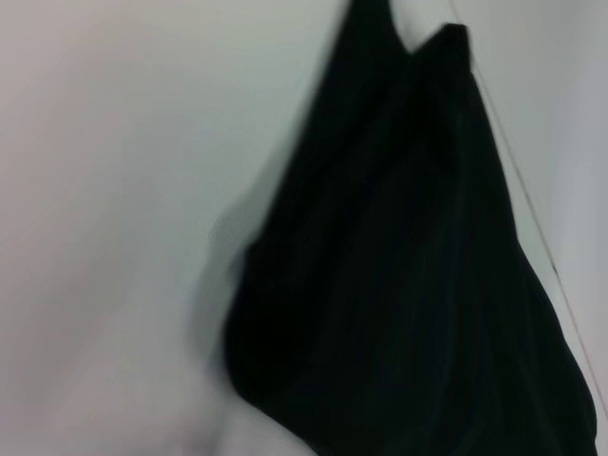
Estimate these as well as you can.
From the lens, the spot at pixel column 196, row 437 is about 7 inches away.
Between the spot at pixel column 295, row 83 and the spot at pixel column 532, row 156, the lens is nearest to the spot at pixel column 295, row 83.
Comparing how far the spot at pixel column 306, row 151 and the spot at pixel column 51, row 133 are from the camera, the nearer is the spot at pixel column 51, row 133.
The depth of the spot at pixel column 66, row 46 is 6 inches.
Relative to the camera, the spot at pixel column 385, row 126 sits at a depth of 11 inches.
